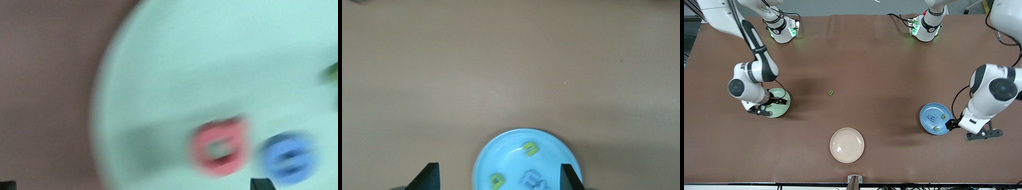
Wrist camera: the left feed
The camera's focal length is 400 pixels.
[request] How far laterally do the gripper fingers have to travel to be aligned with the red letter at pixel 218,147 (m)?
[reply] 0.045 m to the right
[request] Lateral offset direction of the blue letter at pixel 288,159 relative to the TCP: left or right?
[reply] Right
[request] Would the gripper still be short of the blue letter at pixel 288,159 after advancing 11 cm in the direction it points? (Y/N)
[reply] N
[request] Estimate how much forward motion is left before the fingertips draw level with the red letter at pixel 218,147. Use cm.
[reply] About 6.4 cm
